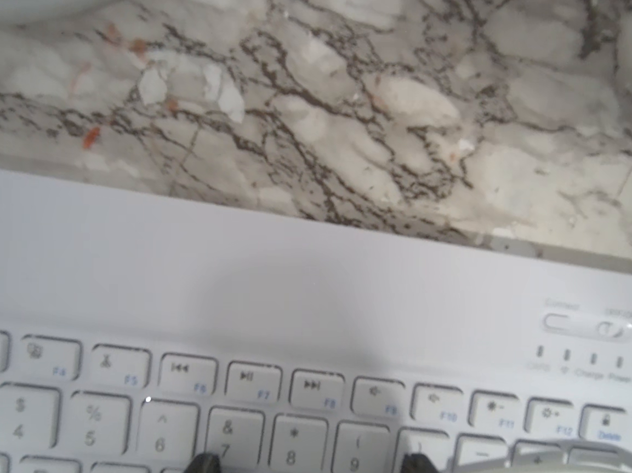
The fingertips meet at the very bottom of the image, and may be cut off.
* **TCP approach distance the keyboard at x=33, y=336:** 8 millimetres
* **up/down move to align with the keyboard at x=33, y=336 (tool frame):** up 33 millimetres
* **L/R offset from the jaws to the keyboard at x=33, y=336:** left 65 millimetres
